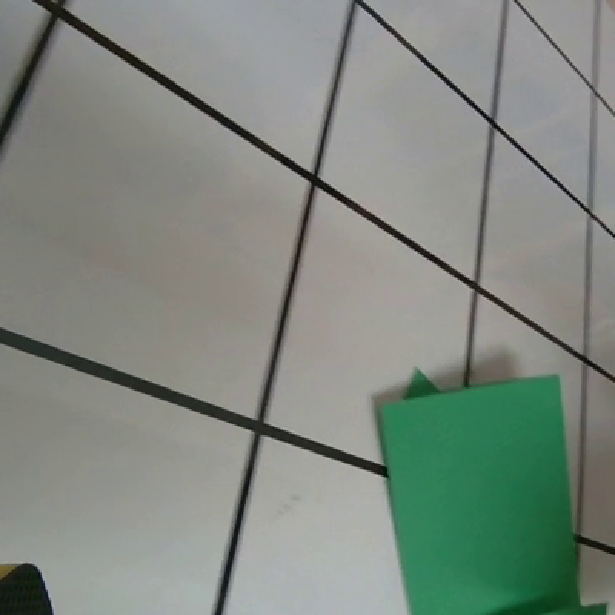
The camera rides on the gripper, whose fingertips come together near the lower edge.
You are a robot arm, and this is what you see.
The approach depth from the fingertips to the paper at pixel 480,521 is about 14 cm.
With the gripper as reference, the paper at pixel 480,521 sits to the right.
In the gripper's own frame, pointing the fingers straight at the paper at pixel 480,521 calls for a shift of 6 cm to the right and 10 cm down.
